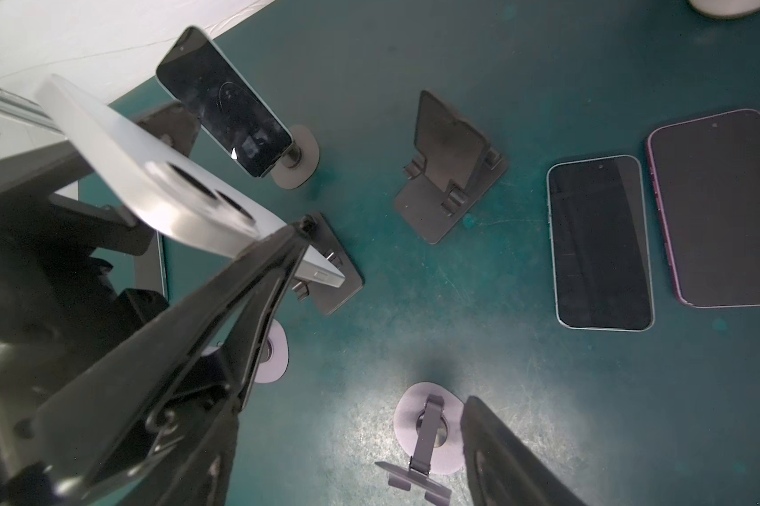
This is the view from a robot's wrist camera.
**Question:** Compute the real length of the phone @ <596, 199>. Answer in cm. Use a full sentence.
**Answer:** The estimate for the length of the phone @ <596, 199> is 15.0 centimeters.

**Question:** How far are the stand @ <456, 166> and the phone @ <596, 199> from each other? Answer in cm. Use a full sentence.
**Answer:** A string stretched from the stand @ <456, 166> to the phone @ <596, 199> would measure 14.4 centimeters.

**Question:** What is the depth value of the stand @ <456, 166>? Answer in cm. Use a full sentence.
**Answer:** From the lens, the stand @ <456, 166> is about 25.4 centimeters away.

